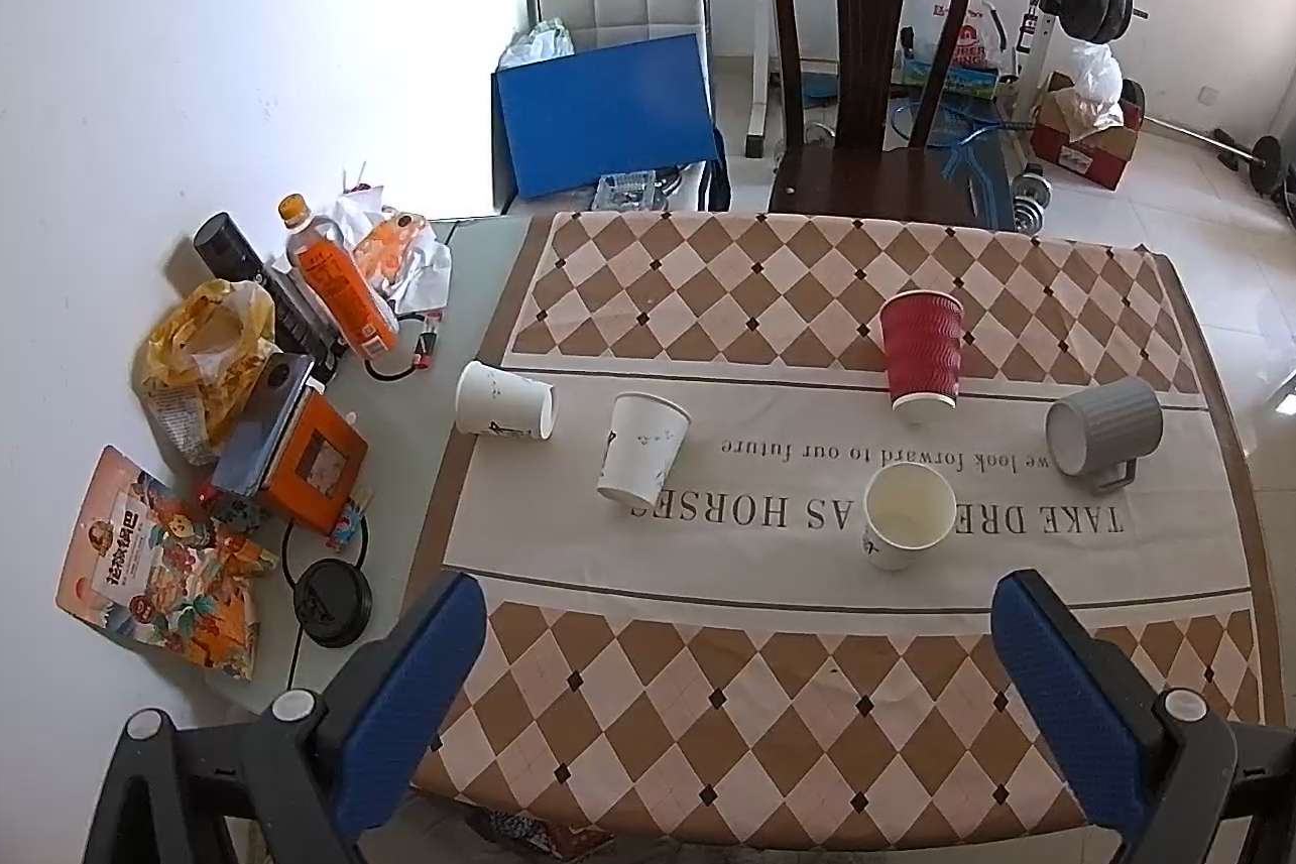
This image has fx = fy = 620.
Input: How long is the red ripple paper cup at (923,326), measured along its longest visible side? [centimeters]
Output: 12.9 cm
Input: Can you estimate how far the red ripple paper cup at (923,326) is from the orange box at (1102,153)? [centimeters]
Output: 192.9 cm
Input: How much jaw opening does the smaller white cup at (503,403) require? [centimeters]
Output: 6.2 cm
